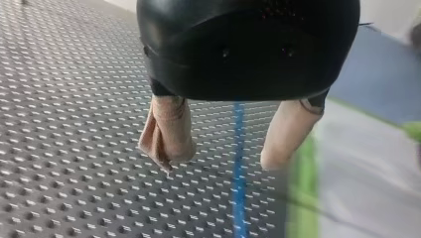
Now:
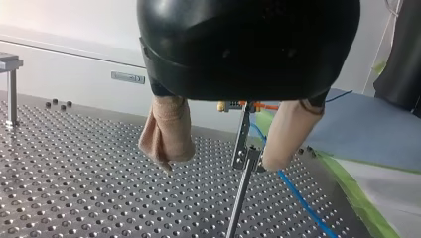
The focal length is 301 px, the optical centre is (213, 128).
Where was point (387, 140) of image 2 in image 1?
[388, 89]
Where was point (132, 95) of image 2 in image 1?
out of view
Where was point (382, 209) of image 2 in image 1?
[321, 146]
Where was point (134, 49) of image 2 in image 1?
out of view
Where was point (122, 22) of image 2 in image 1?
out of view
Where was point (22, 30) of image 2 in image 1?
out of view
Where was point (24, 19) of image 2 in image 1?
out of view
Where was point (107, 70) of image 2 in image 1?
out of view
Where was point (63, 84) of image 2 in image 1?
out of view
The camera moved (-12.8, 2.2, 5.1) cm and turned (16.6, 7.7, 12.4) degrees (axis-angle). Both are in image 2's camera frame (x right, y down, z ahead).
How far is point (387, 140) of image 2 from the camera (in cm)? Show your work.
In image 1: (388, 89)
Lens distortion: small
With the camera's turn undone = (388, 89) rotated by (-16.6, -7.7, -12.4) degrees = (334, 146)
Parallax in x = 334 - 387 = -53 px
Pixels from centre = 334 - 213 = 121 px
Depth = (focal length * move right - pixels from centre * move ahead) / parallax = (301 * (-12.8) - 121 * 5.1) / (-53) = (-3852.8 - 617.1) / (-53) = -4469.9 / (-53) = 84.3 cm
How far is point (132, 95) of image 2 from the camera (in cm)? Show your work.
In image 1: out of view, so can't triangulate
Estimated depth ~ 107.3 cm
